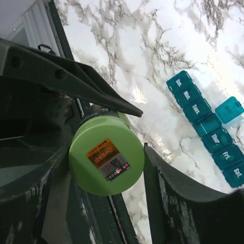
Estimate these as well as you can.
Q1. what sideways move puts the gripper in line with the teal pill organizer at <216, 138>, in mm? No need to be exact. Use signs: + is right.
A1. +160

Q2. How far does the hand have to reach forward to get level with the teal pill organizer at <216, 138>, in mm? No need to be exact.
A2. 110

